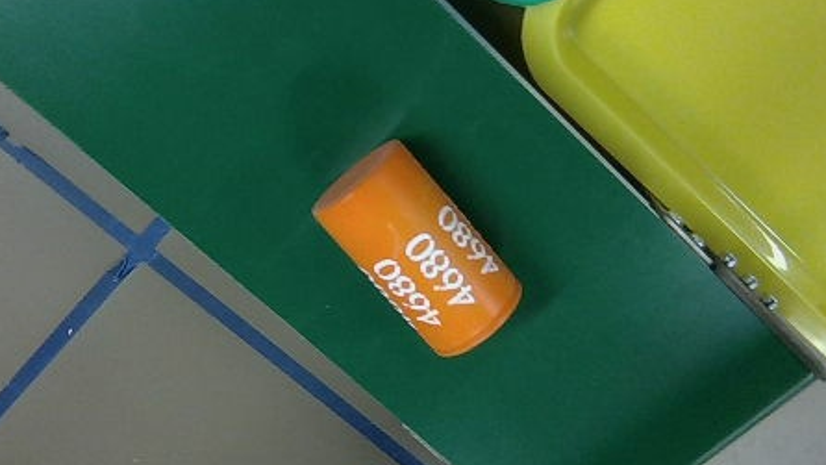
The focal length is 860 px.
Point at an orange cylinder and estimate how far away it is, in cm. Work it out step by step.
Location: (393, 219)
Edge pixels: (350, 171), (491, 332)
Size in pixels = √((491 − 350)² + (332 − 171)²) = 214 px
Real size ≈ 8.6 cm
Depth = focal length × real size / size in pixels = 860 × 8.6 / 214 = 34.6 cm
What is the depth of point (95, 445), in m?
0.506
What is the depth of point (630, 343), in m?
0.380
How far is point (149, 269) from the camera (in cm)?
46.3
